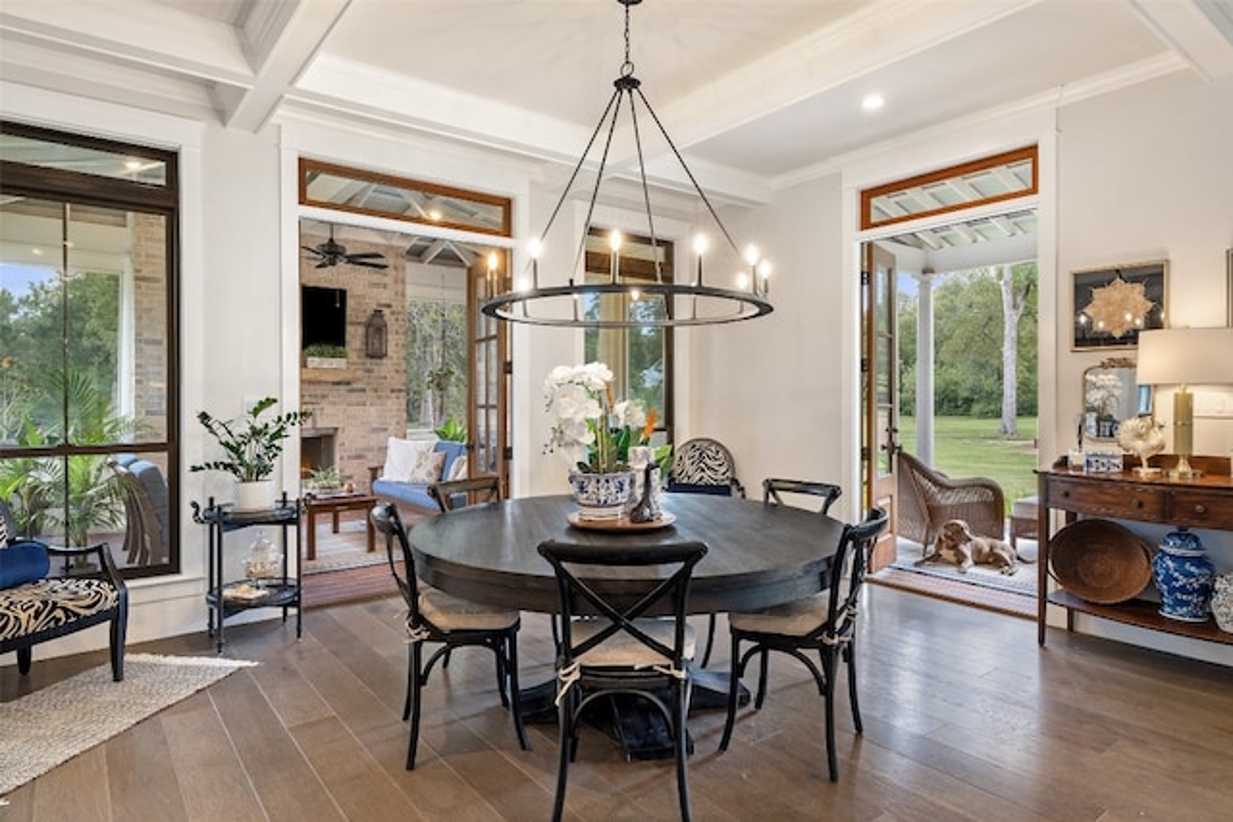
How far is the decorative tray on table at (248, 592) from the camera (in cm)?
374.0
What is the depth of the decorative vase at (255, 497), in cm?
369.1
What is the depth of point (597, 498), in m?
2.793
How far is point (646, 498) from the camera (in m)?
2.770
